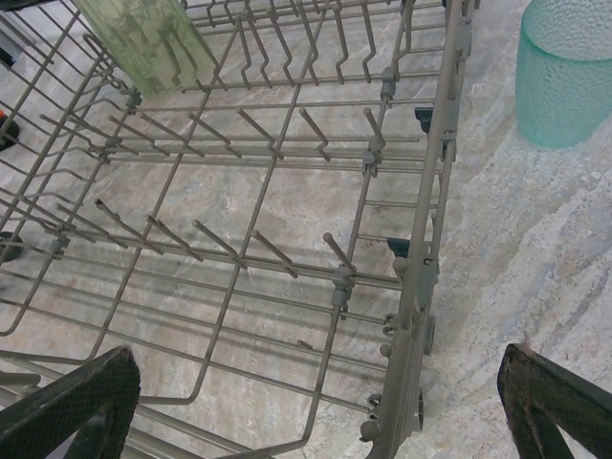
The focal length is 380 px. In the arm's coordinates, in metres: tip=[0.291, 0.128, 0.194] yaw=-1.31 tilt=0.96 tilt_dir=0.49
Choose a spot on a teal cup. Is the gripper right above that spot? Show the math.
Teal cup: pixel (574, 77)
Where the gripper would land: (401, 401)
Error right in the picture ≈ 0.129 m
Error up in the picture ≈ 0.168 m
Picture right, in the arm's axes = (cos(yaw), sin(yaw)) = (cos(-1.31), sin(-1.31)) = (0.258, -0.966)
Picture up, in the arm's axes = (-sin(yaw), cos(yaw)) = (0.966, 0.258)
Move = error right · picture right + error up · picture up = 0.129 · (0.258, -0.966) + 0.168 · (0.966, 0.258) = (0.196, -0.081) m
New position = tip + move = (0.291, 0.128) + (0.196, -0.081) = (0.487, 0.047) m
Length of the move = √(0.196² + (-0.081)²) = 0.212 m
Lined up (within 0.02 m)? 0.212 ≥ 0.02, so no
